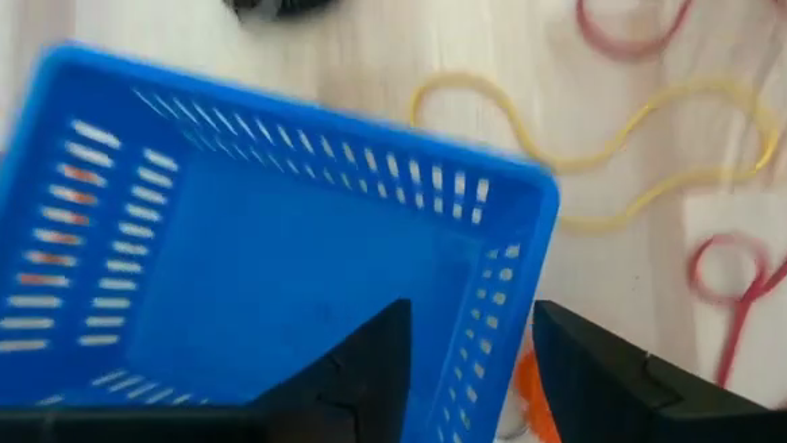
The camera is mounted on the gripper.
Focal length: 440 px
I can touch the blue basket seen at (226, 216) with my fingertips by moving 4 inches left, 0 inches up and 3 inches forward.
